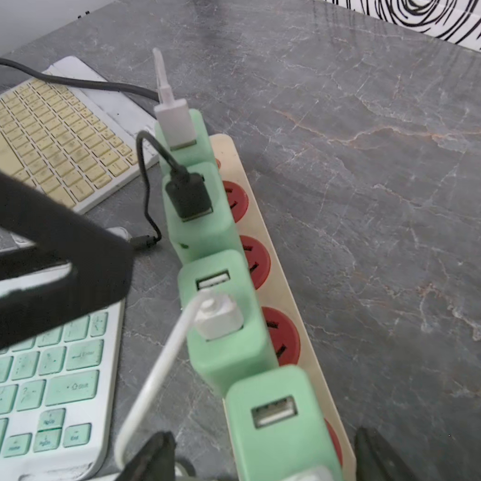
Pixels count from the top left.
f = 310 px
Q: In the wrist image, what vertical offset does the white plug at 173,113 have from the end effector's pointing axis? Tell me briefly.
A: Jog 8.2 cm up.
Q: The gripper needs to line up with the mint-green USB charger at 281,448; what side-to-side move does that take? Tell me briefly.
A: Approximately 0.4 cm right.
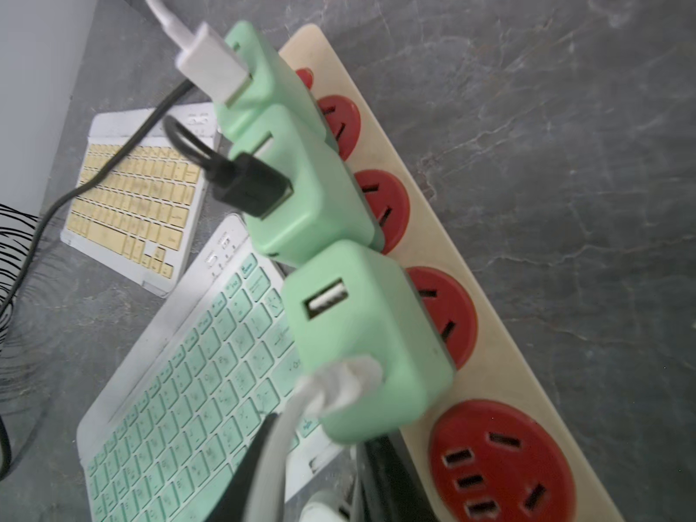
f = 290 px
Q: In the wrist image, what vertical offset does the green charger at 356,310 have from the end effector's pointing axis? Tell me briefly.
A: Jog 5.0 cm up.
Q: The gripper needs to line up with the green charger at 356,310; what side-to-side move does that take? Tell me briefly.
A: Approximately 0.7 cm right.
